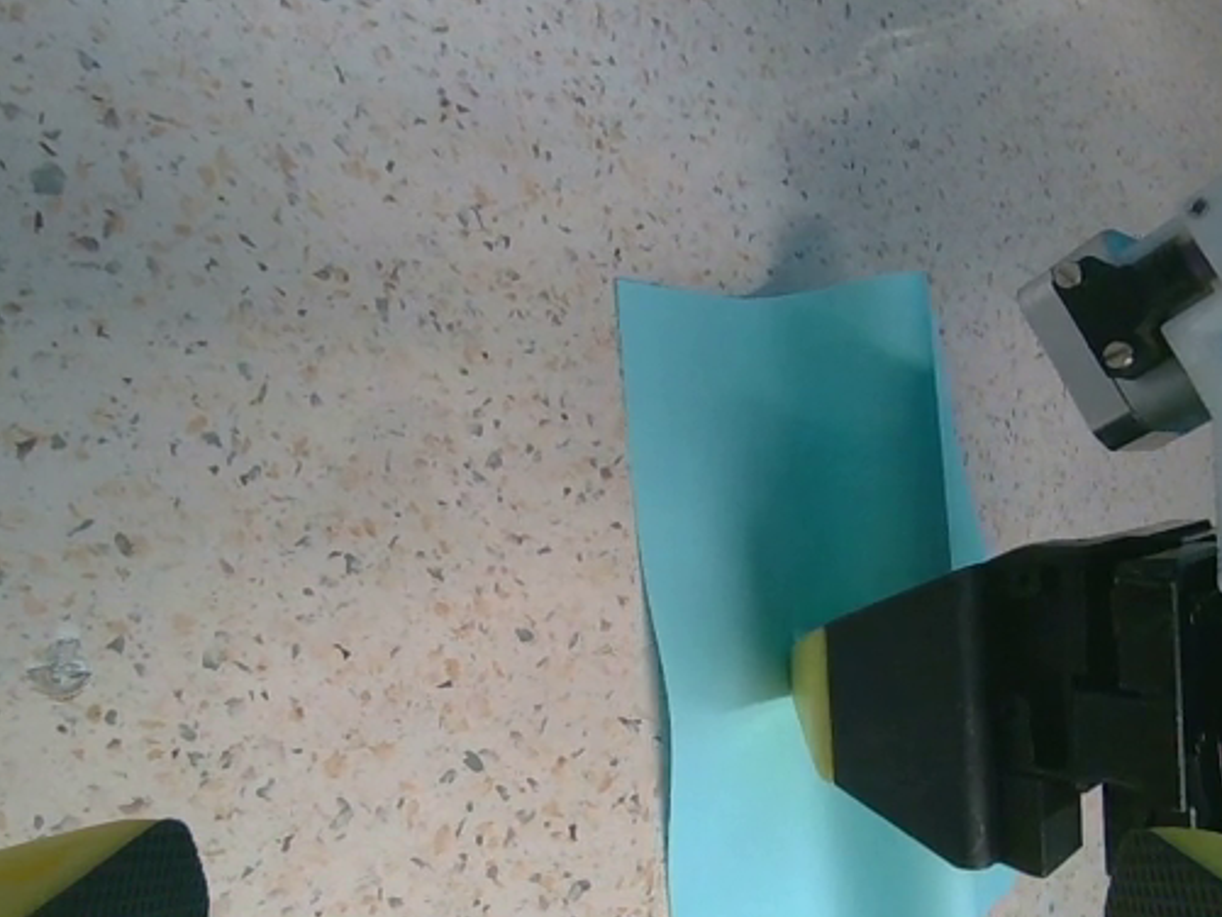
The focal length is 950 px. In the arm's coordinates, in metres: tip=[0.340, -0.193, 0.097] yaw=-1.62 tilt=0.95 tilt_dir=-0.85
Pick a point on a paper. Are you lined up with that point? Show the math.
Paper: pixel (793, 452)
Going straight down, the gripper lands at: (281, 780)
Gap right in the image ≈ 0.135 m
Gap up in the image ≈ 0.074 m
Image right, in the arm's axes = (cos(yaw), sin(yaw)) = (cos(-1.62), sin(-1.62)) = (-0.049, -0.999)
Image up, in the arm's axes = (-sin(yaw), cos(yaw)) = (0.999, -0.049)
Move = gap right × image right + gap up × image up = 0.135 × (-0.049, -0.999) + 0.074 × (0.999, -0.049) = (0.067, -0.138) m
Goal = tip + move = (0.340, -0.193) + (0.067, -0.138) = (0.407, -0.331) m
Length of the move = √(0.067² + (-0.138)²) = 0.153 m
Lined up (within 0.02 m)? 0.153 ≥ 0.02, so no
